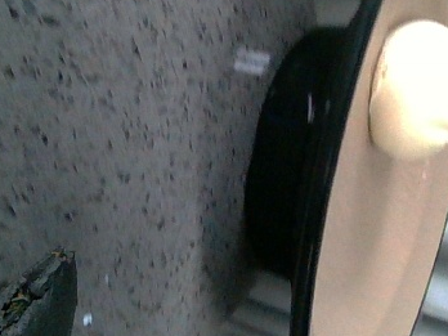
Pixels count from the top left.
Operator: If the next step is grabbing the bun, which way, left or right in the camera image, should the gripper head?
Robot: Right.
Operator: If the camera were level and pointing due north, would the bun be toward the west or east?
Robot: East.
